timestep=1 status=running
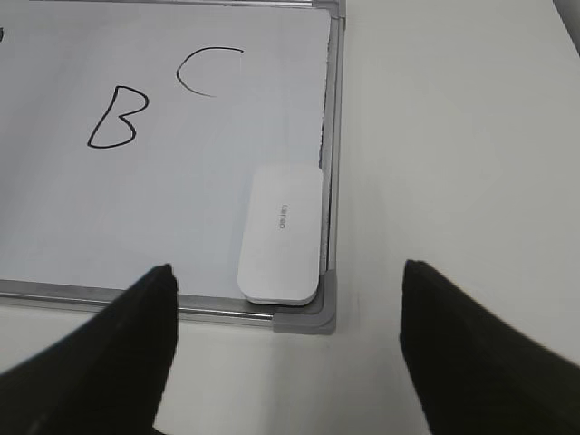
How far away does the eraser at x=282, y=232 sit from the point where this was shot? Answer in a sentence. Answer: The distance from the camera to the eraser at x=282, y=232 is 0.360 m.
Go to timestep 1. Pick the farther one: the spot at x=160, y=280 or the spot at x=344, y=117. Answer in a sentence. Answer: Comparing the spot at x=160, y=280 with the spot at x=344, y=117, the object at greater depth is the spot at x=344, y=117.
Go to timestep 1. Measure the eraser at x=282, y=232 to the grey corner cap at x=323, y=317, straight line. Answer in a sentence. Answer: A straight line from the eraser at x=282, y=232 to the grey corner cap at x=323, y=317 would be 0.077 m long.
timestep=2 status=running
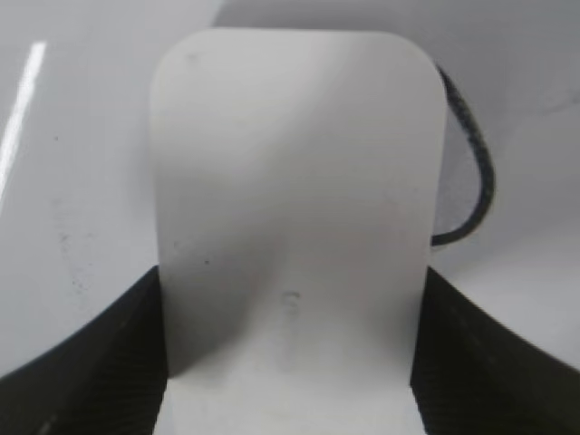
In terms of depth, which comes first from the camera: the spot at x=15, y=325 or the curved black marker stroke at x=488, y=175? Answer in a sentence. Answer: Between the spot at x=15, y=325 and the curved black marker stroke at x=488, y=175, the one more in the foreground is the curved black marker stroke at x=488, y=175.
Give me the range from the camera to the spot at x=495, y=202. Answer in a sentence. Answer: The camera's distance to the spot at x=495, y=202 comes out to 0.134 m.
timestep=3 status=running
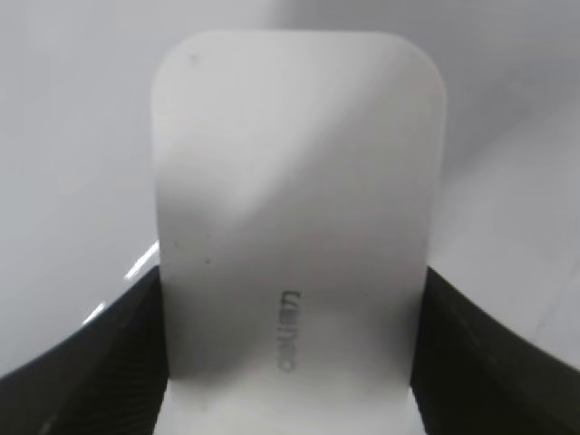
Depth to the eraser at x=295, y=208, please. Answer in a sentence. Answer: From where the picture was taken, the eraser at x=295, y=208 is about 0.095 m away.
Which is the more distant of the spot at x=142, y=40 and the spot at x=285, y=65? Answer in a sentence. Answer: Of the spot at x=142, y=40 and the spot at x=285, y=65, the one sitting further away is the spot at x=142, y=40.
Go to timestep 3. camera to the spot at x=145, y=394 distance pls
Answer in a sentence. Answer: Looking through the camera, the spot at x=145, y=394 is about 0.092 m away.
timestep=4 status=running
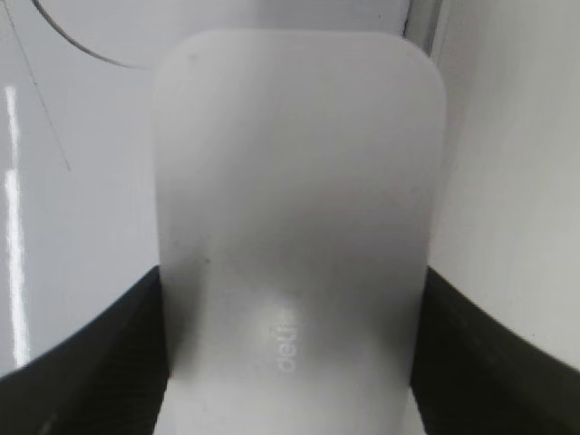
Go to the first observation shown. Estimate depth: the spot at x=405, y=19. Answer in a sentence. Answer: The camera is separated from the spot at x=405, y=19 by 0.576 m.
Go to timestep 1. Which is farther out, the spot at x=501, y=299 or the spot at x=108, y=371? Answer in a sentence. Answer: Of the spot at x=501, y=299 and the spot at x=108, y=371, the one farther from the camera is the spot at x=501, y=299.
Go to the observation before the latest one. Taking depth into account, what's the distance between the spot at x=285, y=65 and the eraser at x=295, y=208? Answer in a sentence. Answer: The 3D distance between the spot at x=285, y=65 and the eraser at x=295, y=208 comes to 0.030 m.
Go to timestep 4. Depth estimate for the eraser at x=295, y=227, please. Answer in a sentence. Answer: Measured from the camera, the eraser at x=295, y=227 is 0.097 m away.
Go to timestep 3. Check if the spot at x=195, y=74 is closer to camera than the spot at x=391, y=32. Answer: yes
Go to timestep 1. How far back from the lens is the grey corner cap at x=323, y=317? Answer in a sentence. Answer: The grey corner cap at x=323, y=317 lies at roughly 0.322 m from the camera.
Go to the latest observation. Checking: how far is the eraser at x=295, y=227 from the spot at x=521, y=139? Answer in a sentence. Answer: The estimated distance from the spot at x=521, y=139 to the eraser at x=295, y=227 is 0.174 m.
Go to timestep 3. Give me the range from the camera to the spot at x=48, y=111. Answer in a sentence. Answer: The spot at x=48, y=111 is at a depth of 0.208 m.
